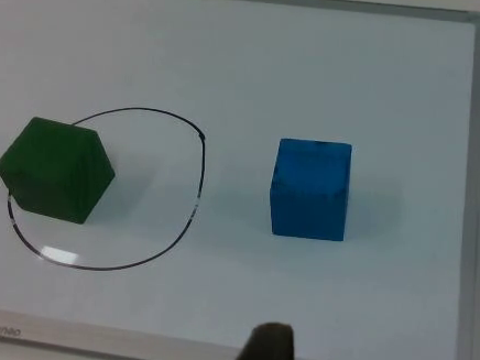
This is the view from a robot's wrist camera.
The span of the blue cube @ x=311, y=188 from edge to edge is 50 mm.
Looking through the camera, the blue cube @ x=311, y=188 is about 435 mm away.
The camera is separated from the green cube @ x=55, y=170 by 449 mm.
